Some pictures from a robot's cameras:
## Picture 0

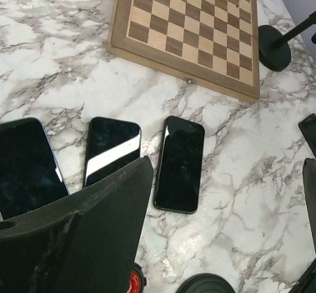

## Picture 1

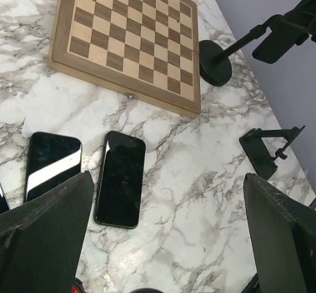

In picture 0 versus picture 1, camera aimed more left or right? left
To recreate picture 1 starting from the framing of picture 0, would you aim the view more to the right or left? right
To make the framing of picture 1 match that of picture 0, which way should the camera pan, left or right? left
